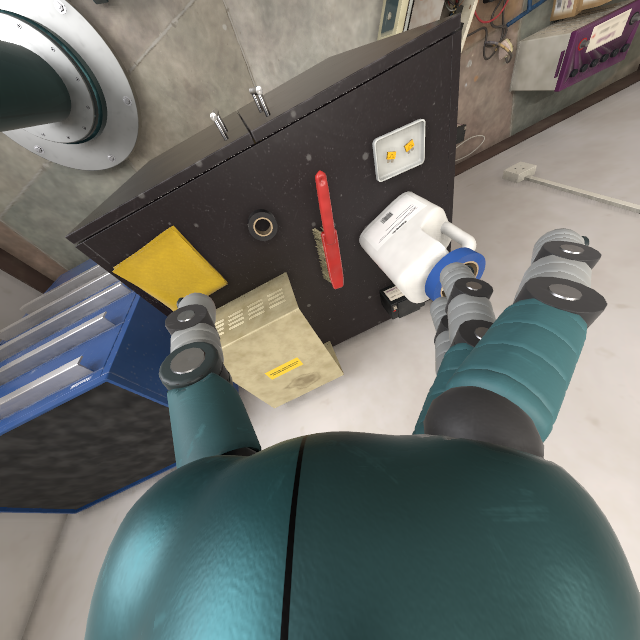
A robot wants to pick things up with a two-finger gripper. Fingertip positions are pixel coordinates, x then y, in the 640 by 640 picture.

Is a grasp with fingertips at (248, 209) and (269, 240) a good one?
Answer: Yes

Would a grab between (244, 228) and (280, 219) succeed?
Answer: Yes

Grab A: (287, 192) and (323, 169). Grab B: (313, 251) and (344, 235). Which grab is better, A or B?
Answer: B

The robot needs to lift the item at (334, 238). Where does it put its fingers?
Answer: [[316, 240], [339, 232]]

